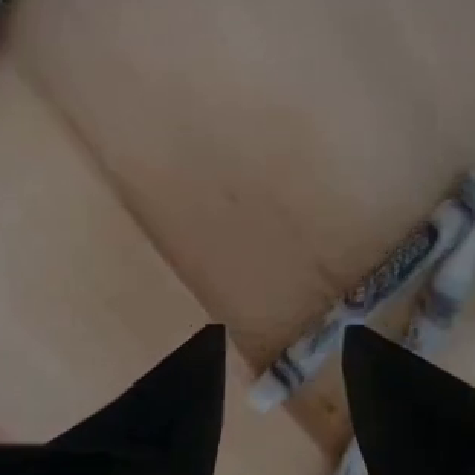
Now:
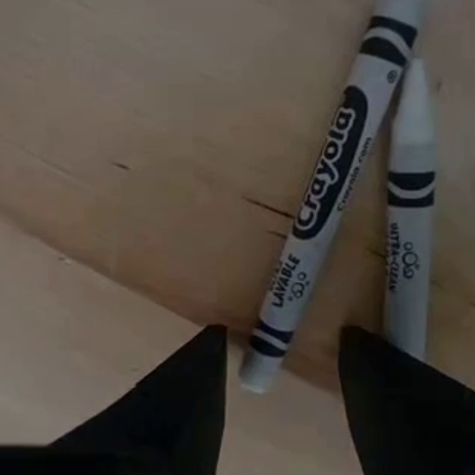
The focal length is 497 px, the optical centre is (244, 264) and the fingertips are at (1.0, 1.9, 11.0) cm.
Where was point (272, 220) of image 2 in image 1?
[327, 288]
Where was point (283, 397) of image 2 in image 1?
[276, 430]
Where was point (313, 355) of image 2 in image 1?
[312, 402]
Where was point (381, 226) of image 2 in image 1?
[404, 324]
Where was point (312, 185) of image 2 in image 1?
[375, 276]
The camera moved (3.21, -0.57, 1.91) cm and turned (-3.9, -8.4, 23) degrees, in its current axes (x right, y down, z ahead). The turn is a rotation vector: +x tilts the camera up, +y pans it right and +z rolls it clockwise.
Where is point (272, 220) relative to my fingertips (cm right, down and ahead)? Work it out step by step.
In image 1: (327, 288)
Lens distortion: small
Without the rotation = (327, 288) rotated by (3.9, 8.4, -23) degrees = (399, 205)
Parallax in x = 399 - 272 = 127 px
Pixels from centre = 399 - 244 = 155 px
Depth = (focal length * move right - pixels from centre * move ahead) / parallax = (497 * 3.21 - 155 * 1.91) / 127 = (1595.37 - 296.05) / 127 = 1299.32 / 127 = 10.2 cm
Right of the camera = (x - centre x) * depth / focal length = (272 - 244) * 10.2 / 497 = 0.6 cm
Down from the camera = (y - centre y) * depth / focal length = (220 - 264) * 10.2 / 497 = -0.9 cm
Offset = (right, down, depth) - fingertips = (0.6, -0.9, 10.2) - (1.0, 1.9, 11.0) = (-0.4, -2.8, -0.8) cm
Between the fingers? no
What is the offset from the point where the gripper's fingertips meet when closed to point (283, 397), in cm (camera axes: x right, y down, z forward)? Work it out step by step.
In image 1: (276, 430)
Lens distortion: small
Without the rotation = (276, 430) rotated by (3.9, 8.4, -23) degrees = (404, 358)
Parallax in x = 404 - 283 = 121 px
Pixels from centre = 404 - 244 = 160 px
Depth = (focal length * move right - pixels from centre * move ahead) / parallax = (497 * 3.21 - 160 * 1.91) / 121 = (1595.37 - 305.6) / 121 = 1289.77 / 121 = 10.7 cm
Right of the camera = (x - centre x) * depth / focal length = (283 - 244) * 10.7 / 497 = 0.8 cm
Down from the camera = (y - centre y) * depth / focal length = (397 - 264) * 10.7 / 497 = 2.9 cm
Offset = (right, down, depth) - fingertips = (0.8, 2.9, 10.7) - (1.0, 1.9, 11.0) = (-0.2, 1.0, -0.3) cm
Between the fingers? yes
